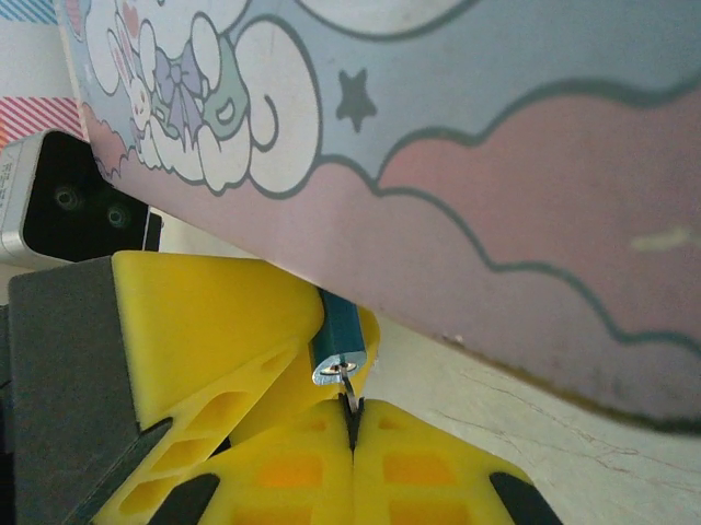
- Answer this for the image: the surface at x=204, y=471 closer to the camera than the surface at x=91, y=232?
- Yes.
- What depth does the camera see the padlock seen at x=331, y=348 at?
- About 9.3 cm.
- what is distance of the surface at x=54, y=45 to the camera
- About 54.7 cm.
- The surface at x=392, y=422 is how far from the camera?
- About 7.9 cm.
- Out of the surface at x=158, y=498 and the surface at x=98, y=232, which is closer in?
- The surface at x=158, y=498.
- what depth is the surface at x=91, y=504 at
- About 7.0 cm.
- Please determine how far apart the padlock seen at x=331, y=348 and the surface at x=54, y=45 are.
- About 65.8 cm.
